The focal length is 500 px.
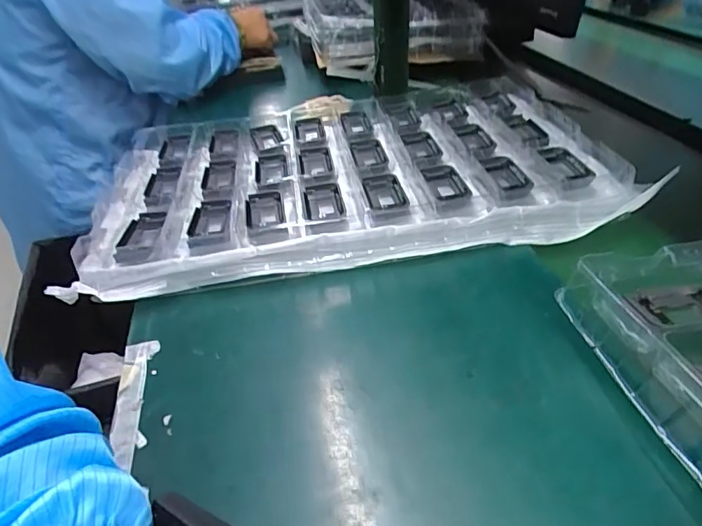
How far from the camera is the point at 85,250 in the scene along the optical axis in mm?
416

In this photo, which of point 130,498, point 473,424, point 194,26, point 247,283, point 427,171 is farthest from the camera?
point 194,26

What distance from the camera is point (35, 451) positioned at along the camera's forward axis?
0.229m

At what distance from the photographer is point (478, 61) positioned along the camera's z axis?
29.95 inches

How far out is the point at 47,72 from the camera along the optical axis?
2.160ft

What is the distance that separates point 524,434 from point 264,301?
9.19 inches

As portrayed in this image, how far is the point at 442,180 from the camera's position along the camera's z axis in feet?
1.633

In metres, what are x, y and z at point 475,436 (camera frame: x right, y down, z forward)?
(0.077, 0.107, 0.307)

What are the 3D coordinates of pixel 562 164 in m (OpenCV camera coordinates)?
(0.210, -0.098, 0.494)

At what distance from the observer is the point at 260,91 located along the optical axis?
76.2 cm

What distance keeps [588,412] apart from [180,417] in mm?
266

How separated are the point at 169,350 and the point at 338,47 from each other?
19.36 inches

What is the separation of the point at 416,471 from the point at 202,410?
5.88 inches

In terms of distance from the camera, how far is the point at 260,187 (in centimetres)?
49.7

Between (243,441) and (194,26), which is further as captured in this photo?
(194,26)

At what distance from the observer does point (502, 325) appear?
386 mm

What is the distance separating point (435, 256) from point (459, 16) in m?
0.433

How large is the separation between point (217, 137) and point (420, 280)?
31.7 centimetres

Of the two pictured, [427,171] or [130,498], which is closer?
[130,498]

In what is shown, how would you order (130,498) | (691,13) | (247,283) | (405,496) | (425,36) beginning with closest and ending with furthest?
(130,498) < (405,496) < (247,283) < (425,36) < (691,13)

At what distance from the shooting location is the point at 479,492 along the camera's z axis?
0.282m

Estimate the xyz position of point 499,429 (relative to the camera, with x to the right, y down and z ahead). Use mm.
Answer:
(93, 104, 309)

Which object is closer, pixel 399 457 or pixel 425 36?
pixel 399 457
